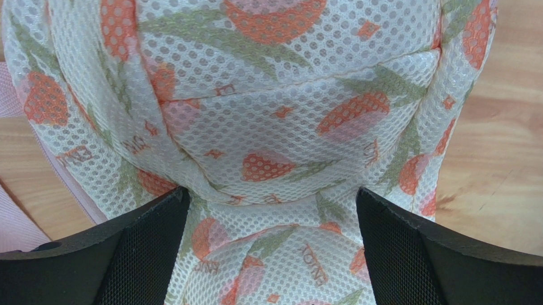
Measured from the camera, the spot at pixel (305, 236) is 152 mm away.
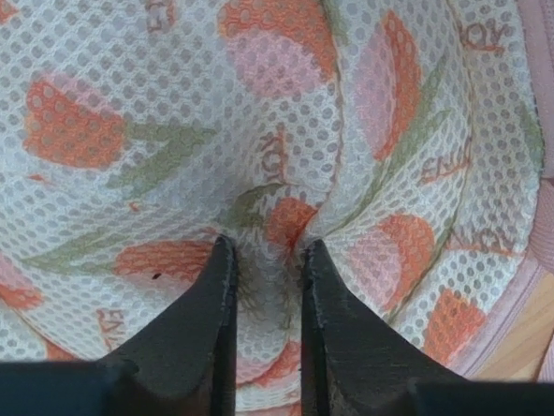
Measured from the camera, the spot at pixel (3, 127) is 124 mm away.
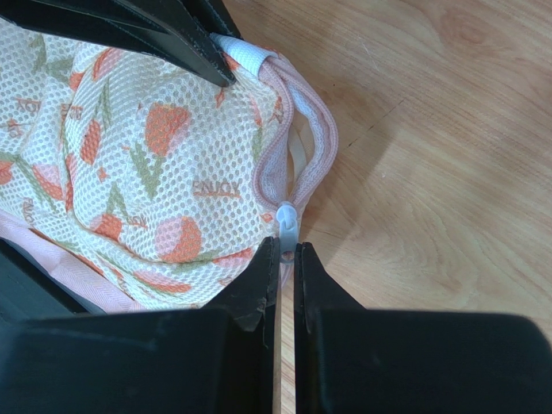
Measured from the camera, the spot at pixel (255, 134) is 148 mm away.
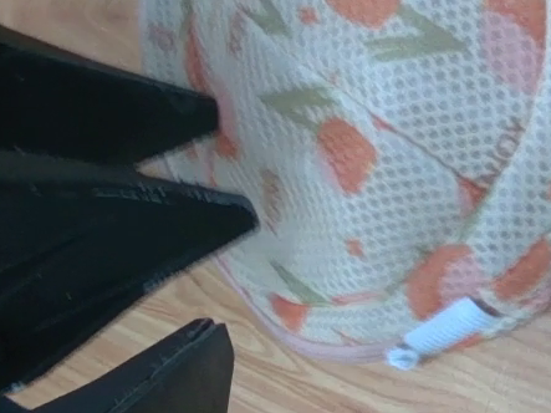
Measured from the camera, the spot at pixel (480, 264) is 209 mm away.
